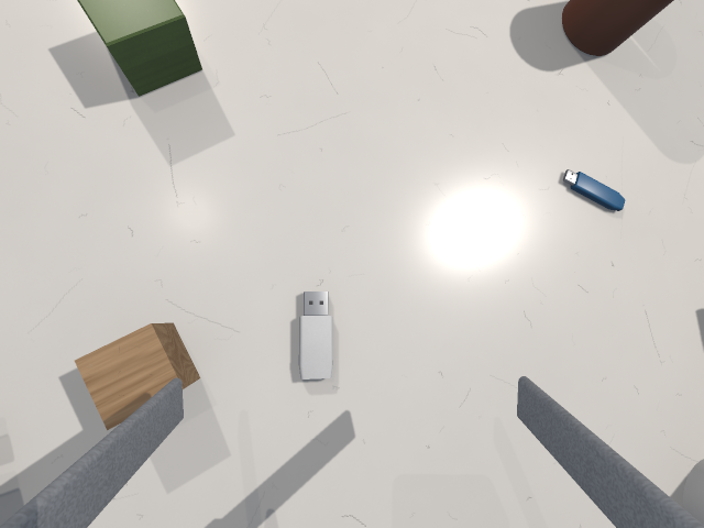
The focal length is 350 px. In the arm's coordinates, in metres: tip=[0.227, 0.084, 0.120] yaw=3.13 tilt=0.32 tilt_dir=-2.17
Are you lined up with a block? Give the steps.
Block: at (135, 370)
Where the gripper would land: (330, 374)
Error right in the image ≈ -0.077 m
Error up in the image ≈ 0.007 m
Image right, in the arm's axes = (cos(yaw), sin(yaw)) = (cos(3.13), sin(3.13)) = (-1.000, 0.012)
Image up, in the arm's axes = (-sin(yaw), cos(yaw)) = (-0.012, -1.000)
Move = error right * image right + error up * image up = -0.077 * (-1.000, 0.012) + 0.007 * (-0.012, -1.000) = (0.077, -0.008) m
New position = tip + move = (0.227, 0.084) + (0.077, -0.008) = (0.304, 0.076) m
Distance to move = sqrt(0.077^2 + (-0.008)^2) = 0.077 m
Lined up (within 0.02 m)? 0.077 >= 0.02, so no
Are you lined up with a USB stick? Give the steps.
USB stick: at (316, 337)
Where the gripper would land: (330, 374)
Error right in the image ≈ -0.007 m
Error up in the image ≈ 0.017 m
Image right, in the arm's axes = (cos(yaw), sin(yaw)) = (cos(3.13), sin(3.13)) = (-1.000, 0.012)
Image up, in the arm's axes = (-sin(yaw), cos(yaw)) = (-0.012, -1.000)
Move = error right * image right + error up * image up = -0.007 * (-1.000, 0.012) + 0.017 * (-0.012, -1.000) = (0.007, -0.017) m
New position = tip + move = (0.227, 0.084) + (0.007, -0.017) = (0.234, 0.067) m
Distance to move = sqrt(0.007^2 + (-0.017)^2) = 0.018 m
Lined up (within 0.02 m)? 0.018 < 0.02, so yes
